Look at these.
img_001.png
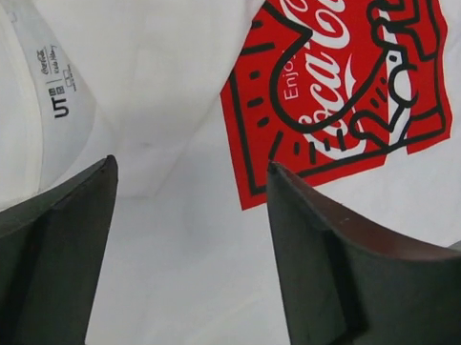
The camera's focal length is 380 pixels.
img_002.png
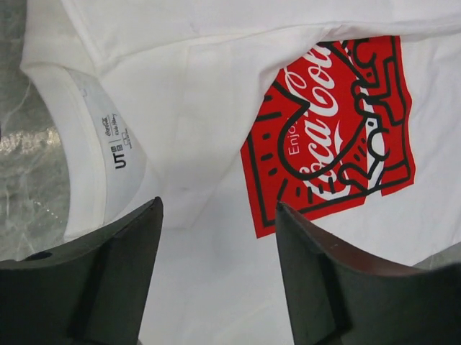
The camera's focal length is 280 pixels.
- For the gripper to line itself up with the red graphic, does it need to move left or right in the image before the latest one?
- Right.
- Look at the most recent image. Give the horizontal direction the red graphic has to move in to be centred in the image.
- Left.
